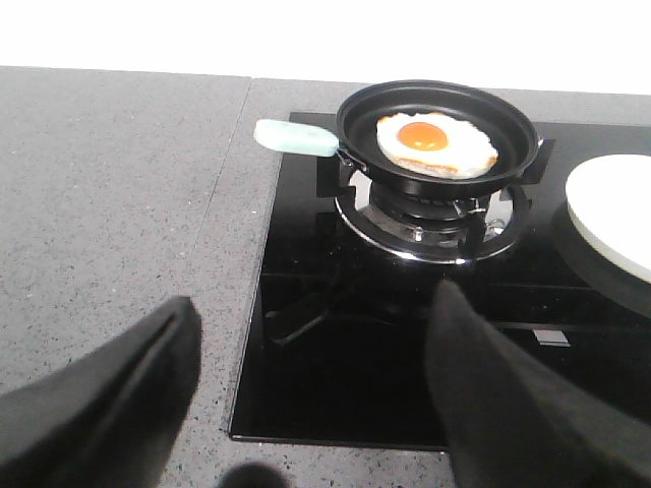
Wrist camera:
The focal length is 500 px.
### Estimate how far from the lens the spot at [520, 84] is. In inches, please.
Approximately 27.3 inches.

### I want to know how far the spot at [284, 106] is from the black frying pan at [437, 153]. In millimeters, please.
About 280 millimeters.

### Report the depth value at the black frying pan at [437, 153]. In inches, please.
That's 16.0 inches.

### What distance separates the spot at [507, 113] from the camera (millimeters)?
It's roughly 440 millimeters from the lens.

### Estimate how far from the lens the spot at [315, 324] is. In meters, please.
The depth is 0.362 meters.

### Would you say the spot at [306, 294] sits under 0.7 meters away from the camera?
Yes.

